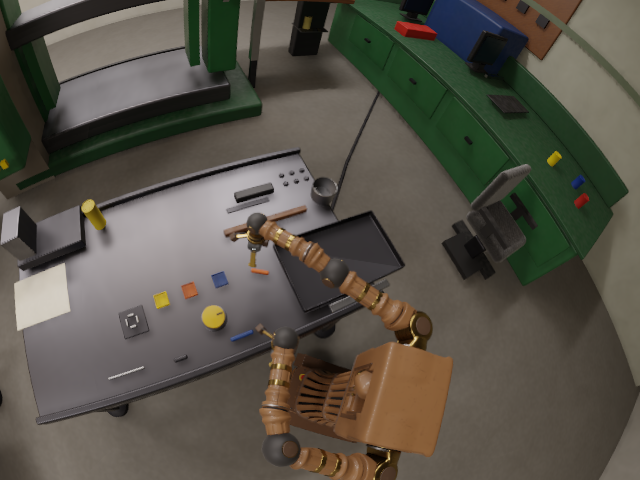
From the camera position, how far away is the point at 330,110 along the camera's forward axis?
10.644 feet

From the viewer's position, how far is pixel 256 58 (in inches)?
104.31

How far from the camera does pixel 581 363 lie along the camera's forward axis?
7.748 feet

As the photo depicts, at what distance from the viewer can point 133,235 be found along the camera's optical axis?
1.256 meters

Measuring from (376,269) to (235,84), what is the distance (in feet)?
8.521

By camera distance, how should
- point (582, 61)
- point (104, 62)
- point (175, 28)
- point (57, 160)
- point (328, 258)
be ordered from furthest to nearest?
point (175, 28), point (104, 62), point (582, 61), point (57, 160), point (328, 258)

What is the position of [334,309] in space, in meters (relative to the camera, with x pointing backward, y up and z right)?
(-1.293, -0.299, 0.062)

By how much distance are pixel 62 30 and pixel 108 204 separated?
5377mm

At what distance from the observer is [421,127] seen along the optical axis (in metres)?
3.177

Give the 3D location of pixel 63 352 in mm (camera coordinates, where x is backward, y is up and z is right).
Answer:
(-925, -483, -1101)

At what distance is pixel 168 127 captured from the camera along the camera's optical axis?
248.2 centimetres

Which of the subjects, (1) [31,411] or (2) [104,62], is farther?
(2) [104,62]

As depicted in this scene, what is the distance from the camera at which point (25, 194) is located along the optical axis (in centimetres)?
196.4

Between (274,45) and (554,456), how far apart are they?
608.6cm

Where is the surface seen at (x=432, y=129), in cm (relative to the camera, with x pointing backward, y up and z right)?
(-304.5, 120.8, 123.0)

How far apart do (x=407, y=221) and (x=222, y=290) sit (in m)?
1.930

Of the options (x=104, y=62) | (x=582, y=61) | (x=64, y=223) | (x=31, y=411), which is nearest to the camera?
(x=64, y=223)

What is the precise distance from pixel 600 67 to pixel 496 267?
2819 mm

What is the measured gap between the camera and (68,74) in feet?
9.311

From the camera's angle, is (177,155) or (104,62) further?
(104,62)

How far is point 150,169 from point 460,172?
302.1 centimetres

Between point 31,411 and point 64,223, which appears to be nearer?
point 64,223

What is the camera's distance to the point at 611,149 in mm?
2359
